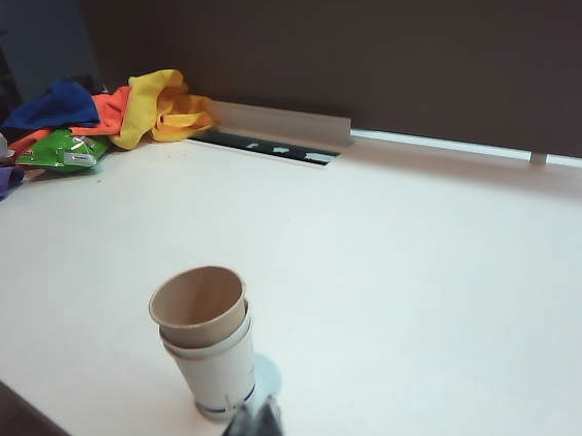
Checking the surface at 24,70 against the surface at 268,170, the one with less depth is the surface at 268,170.
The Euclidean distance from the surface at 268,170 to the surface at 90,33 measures 69.4 cm.
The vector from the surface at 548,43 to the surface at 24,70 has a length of 285.1 cm.
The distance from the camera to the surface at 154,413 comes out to 42.5 cm.
